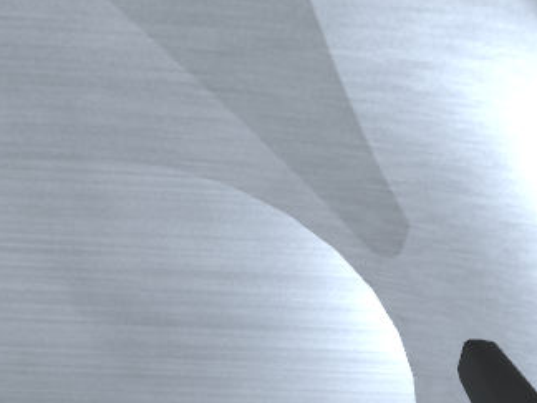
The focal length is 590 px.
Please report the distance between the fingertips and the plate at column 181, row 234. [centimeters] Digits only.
2.7
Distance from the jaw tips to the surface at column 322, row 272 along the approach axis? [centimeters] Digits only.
2.5
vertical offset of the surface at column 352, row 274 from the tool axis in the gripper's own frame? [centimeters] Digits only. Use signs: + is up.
+0.1
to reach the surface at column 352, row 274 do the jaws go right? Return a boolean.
true
